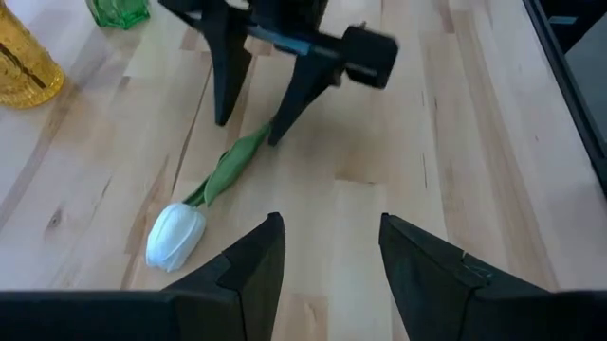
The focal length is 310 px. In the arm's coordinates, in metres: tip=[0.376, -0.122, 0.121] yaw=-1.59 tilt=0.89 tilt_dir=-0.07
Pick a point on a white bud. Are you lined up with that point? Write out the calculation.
White bud: pixel (175, 233)
Spot straight below the gripper: (310, 291)
Error right in the image ≈ -0.094 m
Error up in the image ≈ 0.031 m
Image right, in the arm's axes = (cos(yaw), sin(yaw)) = (cos(-1.59), sin(-1.59)) = (-0.019, -1.000)
Image up, in the arm's axes = (-sin(yaw), cos(yaw)) = (1.000, -0.019)
Move = error right · image right + error up · image up = -0.094 · (-0.019, -1.000) + 0.031 · (1.000, -0.019) = (0.033, 0.093) m
Goal = tip + move = (0.376, -0.122) + (0.033, 0.093) = (0.409, -0.029) m
Length of the move = √(0.033² + 0.093²) = 0.099 m
Lined up (within 0.02 m)? 0.099 ≥ 0.02, so no
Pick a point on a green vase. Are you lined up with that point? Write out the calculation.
Green vase: pixel (119, 13)
Spot straight below the gripper: (310, 291)
Error right in the image ≈ -0.209 m
Error up in the image ≈ 0.281 m
Image right, in the arm's axes = (cos(yaw), sin(yaw)) = (cos(-1.59), sin(-1.59)) = (-0.019, -1.000)
Image up, in the arm's axes = (-sin(yaw), cos(yaw)) = (1.000, -0.019)
Move = error right · image right + error up · image up = -0.209 · (-0.019, -1.000) + 0.281 · (1.000, -0.019) = (0.285, 0.204) m
Goal = tip + move = (0.376, -0.122) + (0.285, 0.204) = (0.661, 0.082) m
Length of the move = √(0.285² + 0.204²) = 0.350 m
Lined up (within 0.02 m)? 0.350 ≥ 0.02, so no
